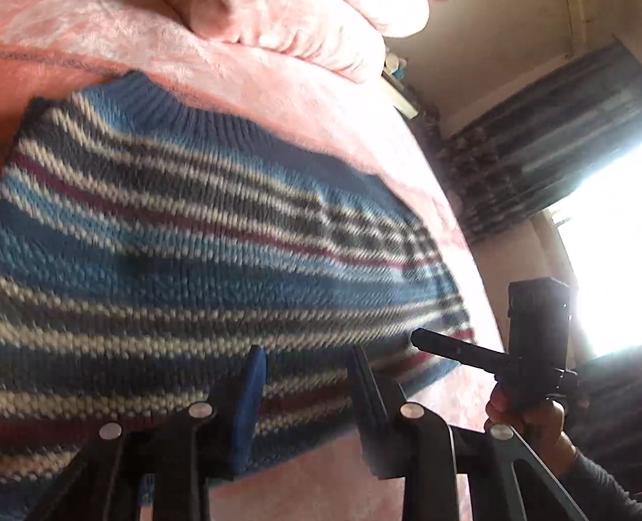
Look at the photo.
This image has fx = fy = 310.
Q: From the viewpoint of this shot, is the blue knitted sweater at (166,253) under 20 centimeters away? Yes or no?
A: yes
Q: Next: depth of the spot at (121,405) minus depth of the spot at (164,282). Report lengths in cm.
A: -3.9
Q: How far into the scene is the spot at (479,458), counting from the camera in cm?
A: 6.2
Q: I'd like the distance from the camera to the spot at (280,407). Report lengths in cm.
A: 14.8
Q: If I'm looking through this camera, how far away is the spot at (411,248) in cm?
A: 36.5
